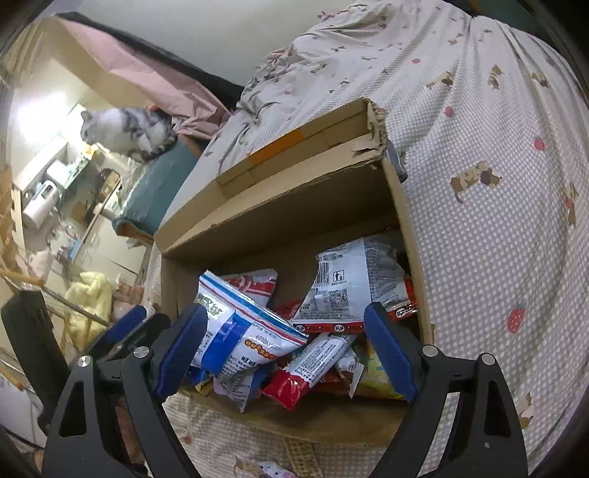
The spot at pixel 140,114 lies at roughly 535 mm from the camera.
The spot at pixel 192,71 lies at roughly 828 mm from the camera.
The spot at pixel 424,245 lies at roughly 212 mm from the camera.
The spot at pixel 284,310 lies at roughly 241 mm from the camera.
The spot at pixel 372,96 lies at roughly 371 mm from the camera.
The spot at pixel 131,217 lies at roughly 456 mm from the camera.
